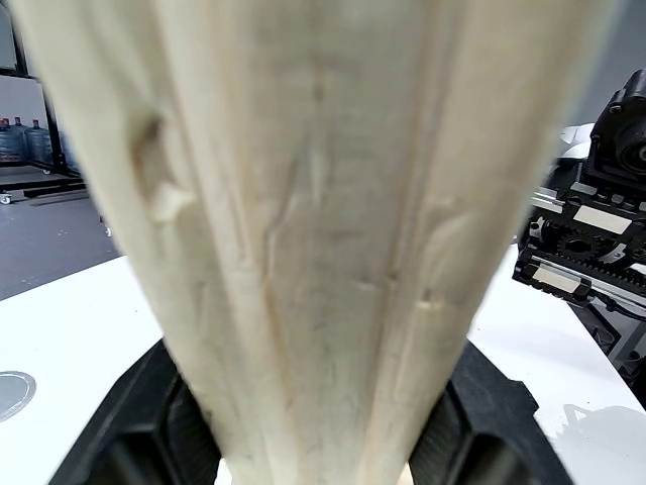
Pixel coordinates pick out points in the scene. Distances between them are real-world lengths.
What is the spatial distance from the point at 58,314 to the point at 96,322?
4.5cm

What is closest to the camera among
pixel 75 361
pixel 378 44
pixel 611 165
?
pixel 378 44

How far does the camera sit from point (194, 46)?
31 mm

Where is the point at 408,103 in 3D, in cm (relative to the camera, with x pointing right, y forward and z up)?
(1.0, 3.4, 1.8)

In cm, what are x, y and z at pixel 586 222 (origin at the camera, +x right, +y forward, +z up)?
(10.7, 12.4, 1.7)

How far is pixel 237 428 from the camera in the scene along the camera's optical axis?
0.201ft

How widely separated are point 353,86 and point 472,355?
0.058m

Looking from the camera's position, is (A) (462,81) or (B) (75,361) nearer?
(A) (462,81)

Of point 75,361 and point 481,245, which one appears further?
point 75,361

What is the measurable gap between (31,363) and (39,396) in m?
0.046

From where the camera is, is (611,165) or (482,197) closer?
(482,197)

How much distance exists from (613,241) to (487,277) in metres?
0.122

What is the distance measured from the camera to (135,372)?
6.0 centimetres

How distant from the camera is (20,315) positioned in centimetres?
31.8

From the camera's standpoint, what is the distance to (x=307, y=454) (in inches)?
2.48

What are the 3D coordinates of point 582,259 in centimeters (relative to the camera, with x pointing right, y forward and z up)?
(11.1, 13.0, 0.2)

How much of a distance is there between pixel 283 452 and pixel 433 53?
0.233 ft

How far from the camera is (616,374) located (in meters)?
0.394

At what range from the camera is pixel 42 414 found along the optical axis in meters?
0.230

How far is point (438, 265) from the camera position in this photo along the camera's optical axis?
0.044 m

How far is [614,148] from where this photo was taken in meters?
0.112

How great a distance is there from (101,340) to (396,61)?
14.70 inches

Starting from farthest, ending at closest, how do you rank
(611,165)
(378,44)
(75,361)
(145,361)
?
(75,361) > (611,165) > (145,361) > (378,44)
